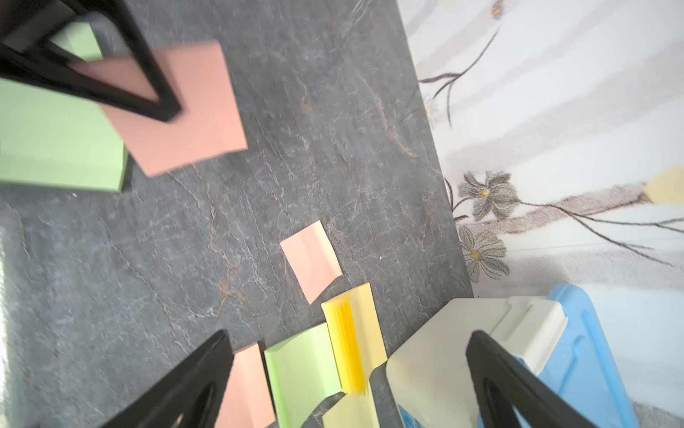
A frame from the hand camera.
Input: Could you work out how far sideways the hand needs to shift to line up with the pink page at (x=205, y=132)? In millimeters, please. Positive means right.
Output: -117
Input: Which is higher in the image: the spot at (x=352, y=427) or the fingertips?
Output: the fingertips
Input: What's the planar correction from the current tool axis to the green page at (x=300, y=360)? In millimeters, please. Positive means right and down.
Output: -57, 186
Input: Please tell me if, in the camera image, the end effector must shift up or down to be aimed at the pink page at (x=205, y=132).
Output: up
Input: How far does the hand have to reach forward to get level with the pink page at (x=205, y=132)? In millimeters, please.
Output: 135
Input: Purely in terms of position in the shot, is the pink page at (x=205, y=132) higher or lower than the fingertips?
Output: higher
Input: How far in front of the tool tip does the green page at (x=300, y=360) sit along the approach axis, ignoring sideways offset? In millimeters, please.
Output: 114
